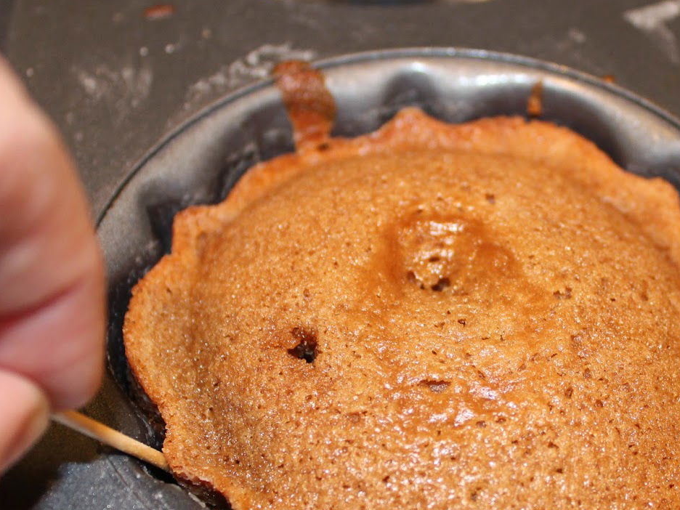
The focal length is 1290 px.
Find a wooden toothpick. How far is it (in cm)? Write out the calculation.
Pixel: (112, 438)
Edges: (54, 413), (168, 465)
Apparent size = √((168 − 54)² + (465 − 413)²) = 125 px
Physical size ≈ 1.6 cm
Depth = focal length × physical size / apparent size = 1290 × 1.6 / 125 = 16.5 cm
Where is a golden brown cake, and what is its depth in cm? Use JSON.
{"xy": [445, 360], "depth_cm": 18.2}
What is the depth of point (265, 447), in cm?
18.2
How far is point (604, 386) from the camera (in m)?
0.184
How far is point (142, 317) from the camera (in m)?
0.195
